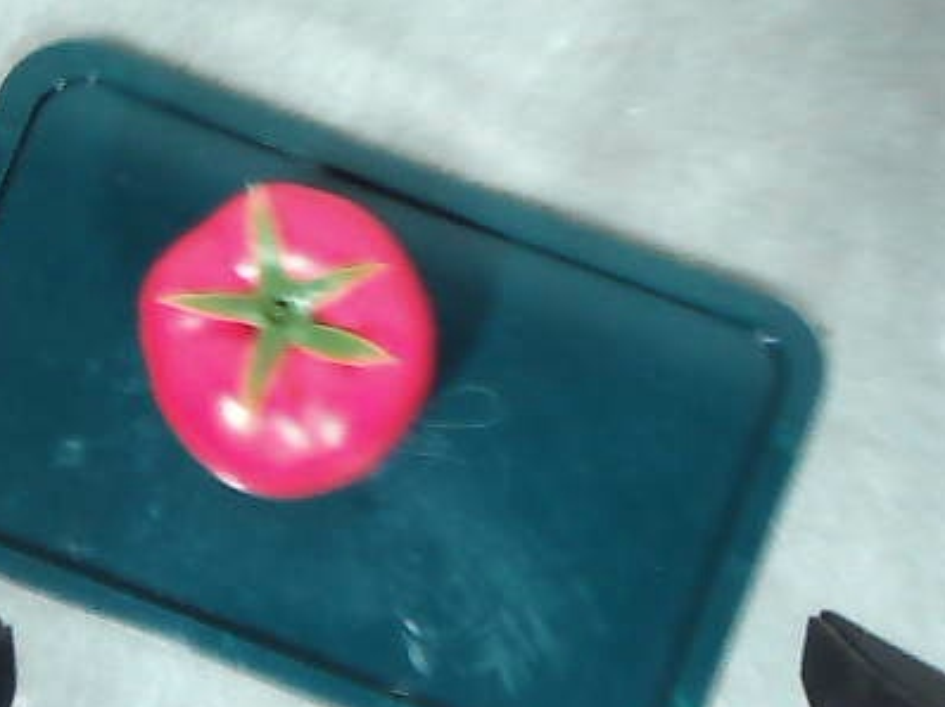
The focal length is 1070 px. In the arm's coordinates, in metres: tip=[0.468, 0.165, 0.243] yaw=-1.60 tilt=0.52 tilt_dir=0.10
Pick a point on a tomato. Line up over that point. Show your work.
Tomato: pixel (286, 326)
Going straight down, the gripper lands at: (451, 588)
Gap right in the picture ≈ -0.039 m
Gap up in the picture ≈ 0.065 m
Picture right, in the arm's axes = (cos(yaw), sin(yaw)) = (cos(-1.60), sin(-1.60)) = (-0.029, -1.000)
Picture up, in the arm's axes = (-sin(yaw), cos(yaw)) = (1.000, -0.029)
Move = gap right · picture right + gap up · picture up = -0.039 · (-0.029, -1.000) + 0.065 · (1.000, -0.029) = (0.066, 0.037) m
Goal = tip + move = (0.468, 0.165) + (0.066, 0.037) = (0.534, 0.202) m
Distance to move = √(0.066² + 0.037²) = 0.076 m
Already lined up (within 0.02 m)? 0.076 ≥ 0.02, so no
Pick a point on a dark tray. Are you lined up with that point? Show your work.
Dark tray: pixel (518, 599)
Going straight down, the gripper lands at: (451, 588)
Gap right in the picture ≈ 0.020 m
Gap up in the picture ≈ -0.003 m
Picture right, in the arm's axes = (cos(yaw), sin(yaw)) = (cos(-1.60), sin(-1.60)) = (-0.029, -1.000)
Picture up, in the arm's axes = (-sin(yaw), cos(yaw)) = (1.000, -0.029)
Move = gap right · picture right + gap up · picture up = 0.020 · (-0.029, -1.000) + (-0.003) · (1.000, -0.029) = (-0.004, -0.020) m
Goal = tip + move = (0.468, 0.165) + (-0.004, -0.020) = (0.464, 0.145) m
Distance to move = √((-0.004)² + (-0.020)²) = 0.02040 m
Lined up (within 0.02 m)? 0.02040 ≥ 0.02, so no
